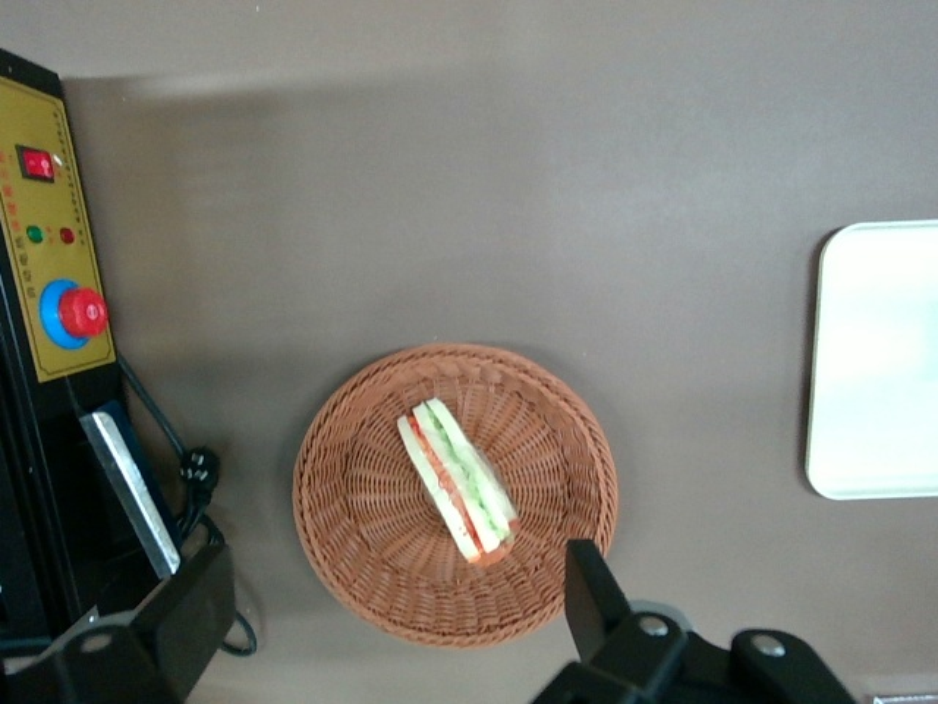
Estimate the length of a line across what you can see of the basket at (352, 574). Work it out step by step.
Physical size ≈ 29.5 cm
Edges: (360, 616), (547, 371)
Size in the image = sqrt((547 - 360)^2 + (616 - 371)^2) = 308 px
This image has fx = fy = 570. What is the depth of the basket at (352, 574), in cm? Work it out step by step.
Depth = focal length * physical size / size in the image = 570 * 29.5 / 308 = 54.6 cm
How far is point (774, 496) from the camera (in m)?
0.569
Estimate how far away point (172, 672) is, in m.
0.112
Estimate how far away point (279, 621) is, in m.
0.599
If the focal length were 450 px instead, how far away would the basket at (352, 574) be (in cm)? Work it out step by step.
Depth = focal length * physical size / size in the image = 450 * 29.5 / 308 = 43.1 cm
